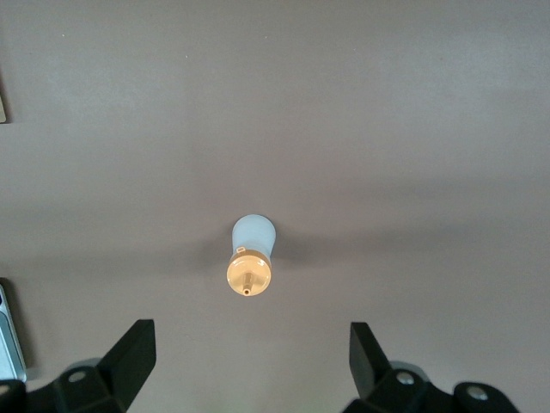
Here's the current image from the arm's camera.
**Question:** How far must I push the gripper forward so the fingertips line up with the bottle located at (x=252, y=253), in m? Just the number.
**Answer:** 0.237

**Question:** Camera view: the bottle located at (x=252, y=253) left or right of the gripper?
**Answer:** left

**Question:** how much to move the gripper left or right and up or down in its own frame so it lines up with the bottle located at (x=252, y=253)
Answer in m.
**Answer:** 0.017 left; 0.022 down

